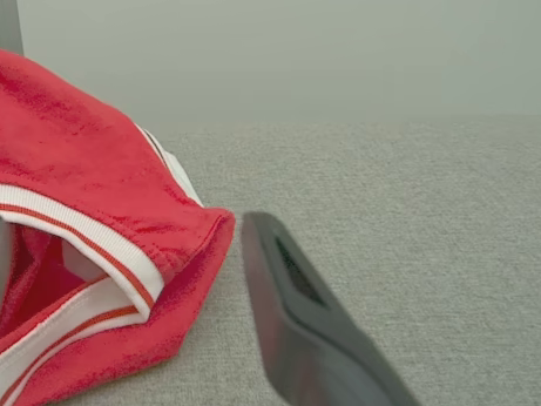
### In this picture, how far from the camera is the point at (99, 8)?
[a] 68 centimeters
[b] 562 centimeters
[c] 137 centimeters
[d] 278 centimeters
a

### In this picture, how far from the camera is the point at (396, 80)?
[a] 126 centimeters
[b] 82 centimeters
b

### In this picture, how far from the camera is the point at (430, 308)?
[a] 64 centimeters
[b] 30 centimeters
b

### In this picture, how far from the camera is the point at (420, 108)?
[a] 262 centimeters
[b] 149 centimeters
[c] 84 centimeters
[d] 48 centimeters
c

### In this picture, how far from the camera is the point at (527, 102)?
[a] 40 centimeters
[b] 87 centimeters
b

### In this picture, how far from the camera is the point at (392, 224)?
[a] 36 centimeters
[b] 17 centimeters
a

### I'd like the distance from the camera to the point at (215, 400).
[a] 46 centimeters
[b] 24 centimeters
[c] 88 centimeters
b

